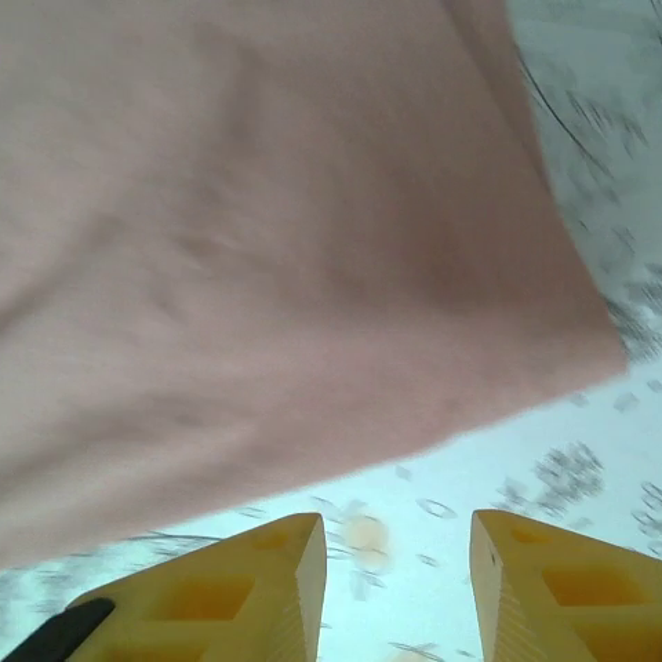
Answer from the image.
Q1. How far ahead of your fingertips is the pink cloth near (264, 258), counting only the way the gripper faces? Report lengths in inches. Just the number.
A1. 3.1

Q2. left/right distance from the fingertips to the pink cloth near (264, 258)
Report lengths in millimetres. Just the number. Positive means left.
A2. +37

